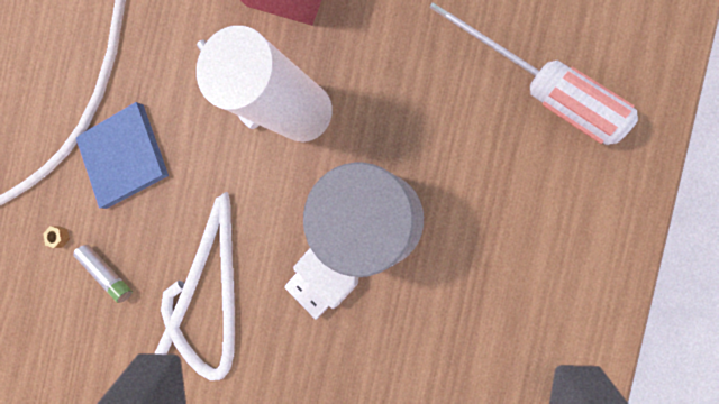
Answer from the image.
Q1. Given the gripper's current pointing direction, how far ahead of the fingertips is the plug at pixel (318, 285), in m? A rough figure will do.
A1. About 0.12 m.

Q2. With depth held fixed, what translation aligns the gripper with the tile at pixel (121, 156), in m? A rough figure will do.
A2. Adjust 0.15 m left and 0.02 m up.

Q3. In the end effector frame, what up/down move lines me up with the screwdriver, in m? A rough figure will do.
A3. Around 0.06 m up, I think.

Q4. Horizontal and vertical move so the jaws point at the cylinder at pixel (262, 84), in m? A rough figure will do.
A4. 0.04 m left and 0.07 m up in the end effector's frame.

